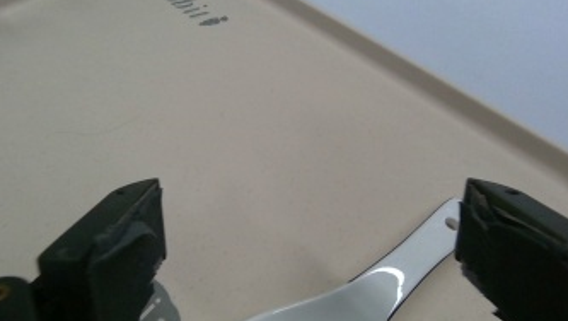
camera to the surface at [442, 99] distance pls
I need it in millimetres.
204 millimetres
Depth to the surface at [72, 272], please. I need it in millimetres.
62 millimetres
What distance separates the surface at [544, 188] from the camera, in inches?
6.8 inches
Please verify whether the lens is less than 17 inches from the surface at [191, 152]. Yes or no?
yes
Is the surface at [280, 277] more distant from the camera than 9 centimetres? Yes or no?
yes
